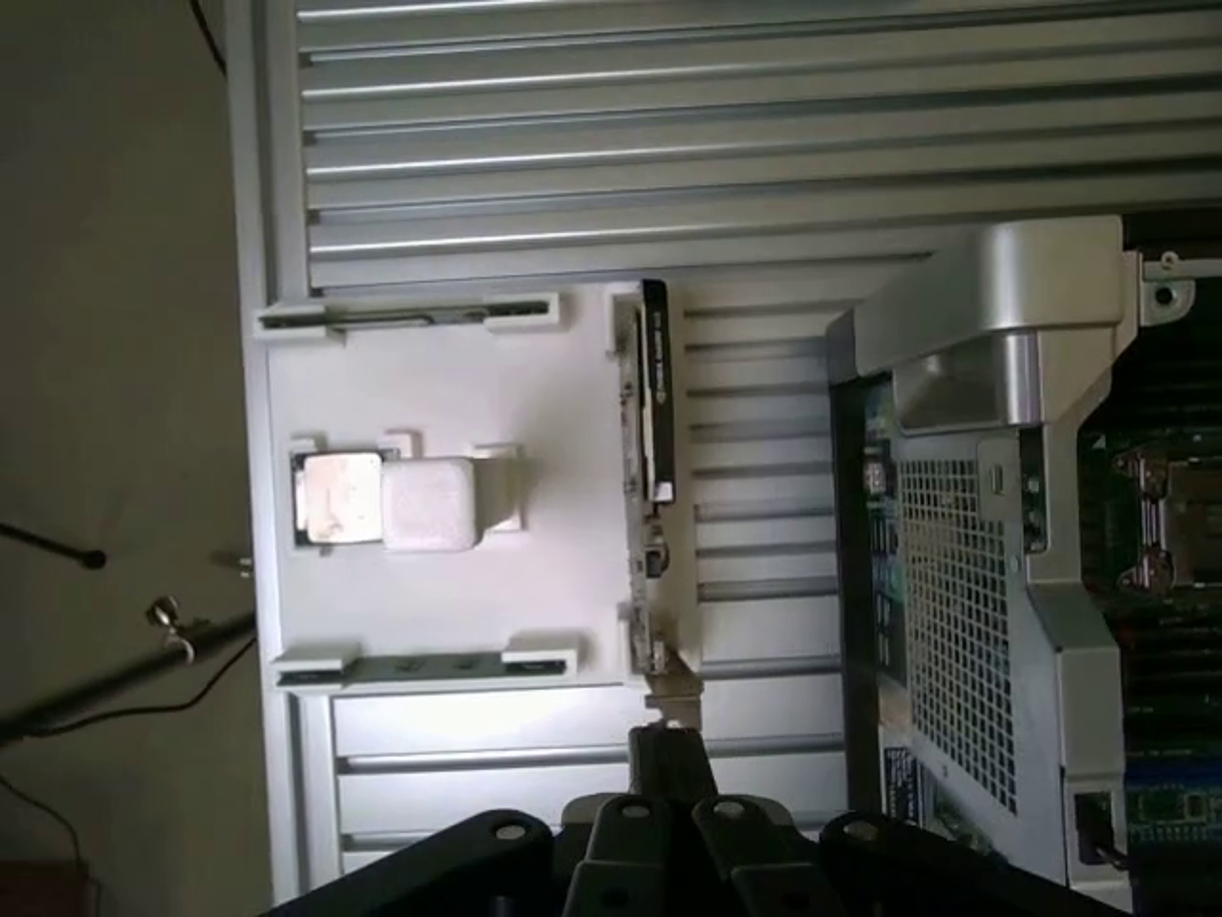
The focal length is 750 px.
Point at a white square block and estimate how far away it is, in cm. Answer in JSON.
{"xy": [426, 491], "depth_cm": 22.8}
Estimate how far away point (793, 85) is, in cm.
37.4
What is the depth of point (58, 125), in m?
1.299
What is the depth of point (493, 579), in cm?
37.0
